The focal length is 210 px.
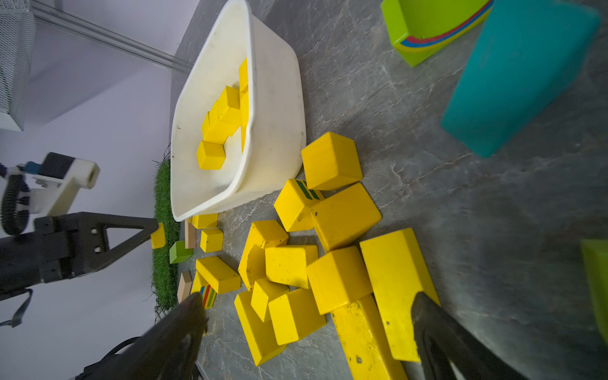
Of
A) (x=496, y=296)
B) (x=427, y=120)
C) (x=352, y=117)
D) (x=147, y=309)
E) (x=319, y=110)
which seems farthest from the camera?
(x=147, y=309)

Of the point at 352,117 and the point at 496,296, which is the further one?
the point at 352,117

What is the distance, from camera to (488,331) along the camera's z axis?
3.98 inches

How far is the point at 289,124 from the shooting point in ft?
0.57

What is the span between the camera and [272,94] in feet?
0.54

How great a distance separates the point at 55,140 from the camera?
55.9 centimetres

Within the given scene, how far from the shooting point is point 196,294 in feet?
0.30

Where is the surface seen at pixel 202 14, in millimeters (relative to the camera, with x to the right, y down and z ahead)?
(-232, -357, 479)

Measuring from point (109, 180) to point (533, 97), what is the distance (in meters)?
0.85

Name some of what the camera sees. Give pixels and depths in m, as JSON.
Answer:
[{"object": "teal block", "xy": [519, 76], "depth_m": 0.078}]

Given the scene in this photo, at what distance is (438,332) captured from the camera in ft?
0.26

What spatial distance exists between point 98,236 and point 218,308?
0.18 m

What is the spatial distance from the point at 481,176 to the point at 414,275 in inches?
2.25

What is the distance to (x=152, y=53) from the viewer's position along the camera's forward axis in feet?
2.22

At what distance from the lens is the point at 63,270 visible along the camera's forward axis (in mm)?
232

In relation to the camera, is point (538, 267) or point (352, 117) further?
point (352, 117)

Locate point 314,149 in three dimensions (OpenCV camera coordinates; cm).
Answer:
(0.7, -2.3, 15.0)

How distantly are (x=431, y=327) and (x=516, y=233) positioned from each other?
57 mm
